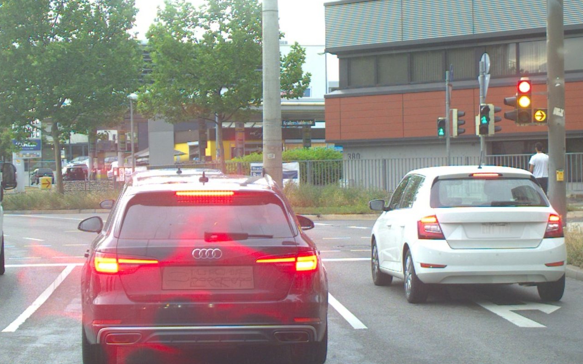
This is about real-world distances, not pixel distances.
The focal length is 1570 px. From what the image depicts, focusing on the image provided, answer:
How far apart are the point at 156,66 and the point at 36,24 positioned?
243 inches

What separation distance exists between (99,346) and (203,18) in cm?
4378

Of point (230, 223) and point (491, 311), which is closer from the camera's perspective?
point (230, 223)

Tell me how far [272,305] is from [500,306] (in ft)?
19.8

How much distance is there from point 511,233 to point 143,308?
6456 mm

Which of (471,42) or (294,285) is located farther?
(471,42)

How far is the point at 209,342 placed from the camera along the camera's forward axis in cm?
1062

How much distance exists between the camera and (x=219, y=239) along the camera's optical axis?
35.1ft

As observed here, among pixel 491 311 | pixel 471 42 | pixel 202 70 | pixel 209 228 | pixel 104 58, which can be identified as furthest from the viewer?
pixel 471 42

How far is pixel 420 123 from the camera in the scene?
215 ft

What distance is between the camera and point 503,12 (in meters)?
62.5

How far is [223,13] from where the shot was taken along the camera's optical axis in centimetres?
5305

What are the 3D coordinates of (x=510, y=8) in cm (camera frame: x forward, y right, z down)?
(6249, 864, -684)

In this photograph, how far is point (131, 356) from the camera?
11.3 metres

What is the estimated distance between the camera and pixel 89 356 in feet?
34.6

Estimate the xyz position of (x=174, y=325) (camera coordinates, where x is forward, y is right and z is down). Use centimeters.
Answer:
(1059, -79, 96)

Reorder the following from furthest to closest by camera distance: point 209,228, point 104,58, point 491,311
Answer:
point 104,58 → point 491,311 → point 209,228

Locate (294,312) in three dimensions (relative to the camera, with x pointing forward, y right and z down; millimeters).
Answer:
(10657, 20, 880)

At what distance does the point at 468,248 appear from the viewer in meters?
16.2

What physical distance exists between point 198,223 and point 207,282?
42 cm

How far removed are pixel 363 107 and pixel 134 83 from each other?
10.7m

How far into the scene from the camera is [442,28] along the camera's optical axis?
6456 cm
